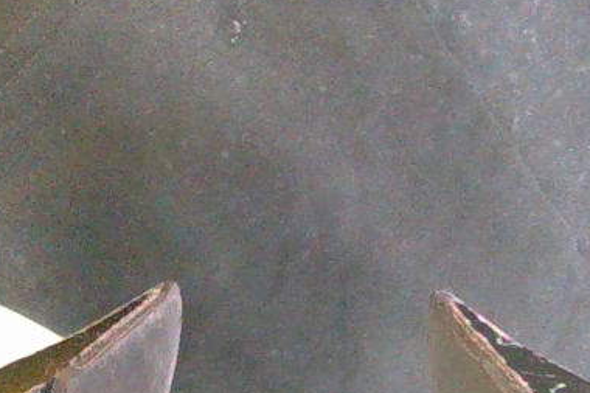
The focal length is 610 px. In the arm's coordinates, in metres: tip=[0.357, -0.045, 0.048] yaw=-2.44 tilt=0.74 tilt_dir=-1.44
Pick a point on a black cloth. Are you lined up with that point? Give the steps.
Black cloth: at (320, 90)
Where the gripper would land if it went straight down: (257, 262)
Error right in the image ≈ 0.019 m
Error up in the image ≈ 0.049 m
Image right, in the arm's axes = (cos(yaw), sin(yaw)) = (cos(-2.44), sin(-2.44)) = (-0.764, -0.645)
Image up, in the arm's axes = (-sin(yaw), cos(yaw)) = (0.645, -0.764)
Move = error right × image right + error up × image up = 0.019 × (-0.764, -0.645) + 0.049 × (0.645, -0.764) = (0.017, -0.050) m
New position = tip + move = (0.357, -0.045) + (0.017, -0.050) = (0.374, -0.095) m
Length of the move = √(0.017² + (-0.050)²) = 0.053 m
Lined up (within 0.02 m)? 0.053 ≥ 0.02, so no
